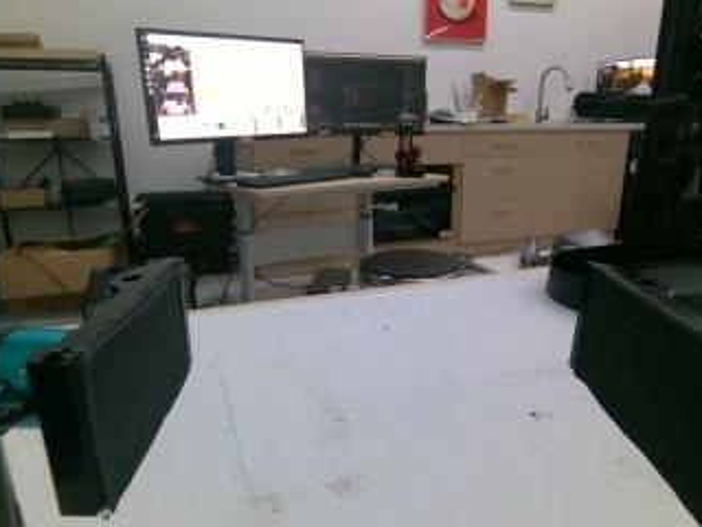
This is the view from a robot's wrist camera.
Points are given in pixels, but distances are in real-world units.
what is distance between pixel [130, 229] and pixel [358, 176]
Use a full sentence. Going straight from pixel [130, 229] to pixel [358, 176] covers 1.44 m.
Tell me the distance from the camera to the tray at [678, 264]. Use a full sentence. Measured from the camera, the tray at [678, 264] is 0.60 m away.
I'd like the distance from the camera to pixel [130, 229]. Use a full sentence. Measured from the camera, pixel [130, 229] is 2.53 m away.
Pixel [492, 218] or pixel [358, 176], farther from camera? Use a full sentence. As for pixel [492, 218] and pixel [358, 176], the farther away is pixel [492, 218].
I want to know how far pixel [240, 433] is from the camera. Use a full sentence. The camera depth at pixel [240, 433] is 0.27 m.
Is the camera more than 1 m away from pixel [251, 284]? yes
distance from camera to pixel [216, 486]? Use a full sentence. Pixel [216, 486] sits 0.23 m from the camera.
